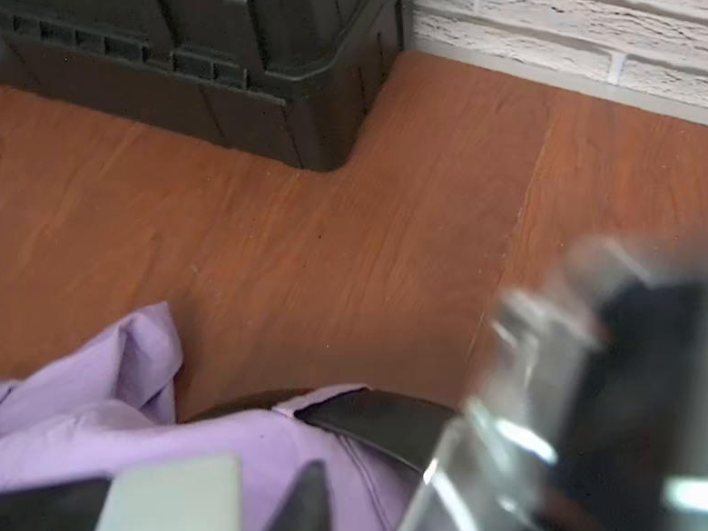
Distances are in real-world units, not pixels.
- point column 521, row 168 → point column 615, row 504 length: 33.3 cm.
- point column 368, row 4 → point column 388, row 39 length: 8.9 cm.
- point column 657, row 198 → point column 83, row 153 length: 46.8 cm.
- point column 657, row 198 observed depth: 44.8 cm.
- point column 655, row 34 distance to camera: 45.2 cm.
- farther of point column 388, row 39 and point column 368, row 4: Point column 388, row 39.
- measured depth of point column 83, row 153: 53.7 cm.
- viewer distance to point column 521, row 168: 48.1 cm.
